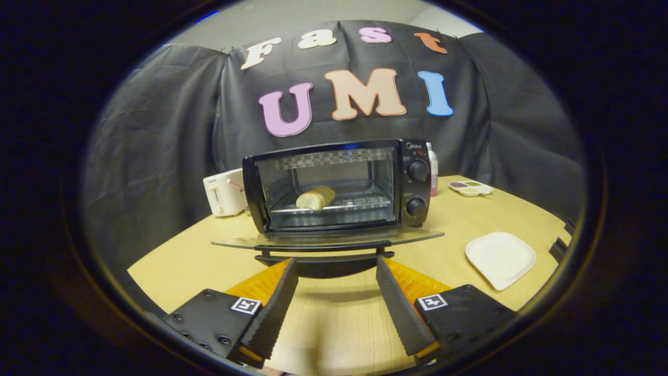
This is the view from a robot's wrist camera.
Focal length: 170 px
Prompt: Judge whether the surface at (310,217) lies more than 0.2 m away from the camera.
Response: yes

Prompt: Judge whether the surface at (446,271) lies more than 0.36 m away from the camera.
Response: no

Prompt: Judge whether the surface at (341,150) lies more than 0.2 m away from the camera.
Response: yes

